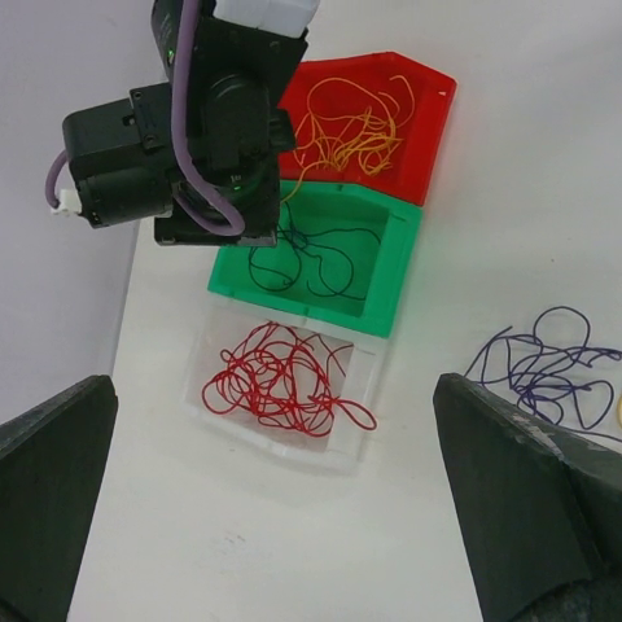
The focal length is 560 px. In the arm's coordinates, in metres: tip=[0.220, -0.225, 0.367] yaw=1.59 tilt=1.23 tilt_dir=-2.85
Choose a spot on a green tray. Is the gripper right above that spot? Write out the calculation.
Green tray: at (331, 281)
Going straight down, the gripper lands at: (560, 429)
Offset right in the picture: about -0.192 m
Offset up in the picture: about 0.153 m
Picture right, in the arm's axes = (cos(yaw), sin(yaw)) = (cos(1.59), sin(1.59)) = (-0.019, 1.000)
Picture up, in the arm's axes = (-sin(yaw), cos(yaw)) = (-1.000, -0.019)
Move = offset right * picture right + offset up * picture up = -0.192 * (-0.019, 1.000) + 0.153 * (-1.000, -0.019) = (-0.149, -0.195) m
New position = tip + move = (0.220, -0.225) + (-0.149, -0.195) = (0.071, -0.420) m
Length of the move = sqrt((-0.149)^2 + (-0.195)^2) = 0.245 m
Lined up (within 0.02 m)? 0.245 >= 0.02, so no
